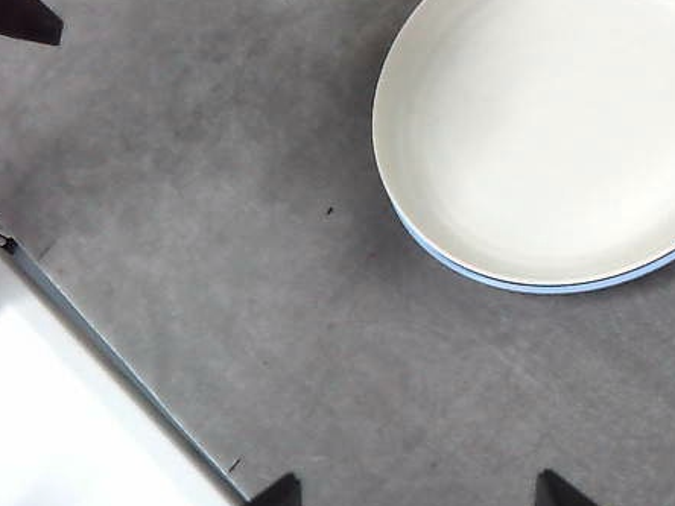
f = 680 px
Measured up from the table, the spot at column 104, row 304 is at 0.000 m.
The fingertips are 0.213 m off the table.
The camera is 0.333 m above the table.
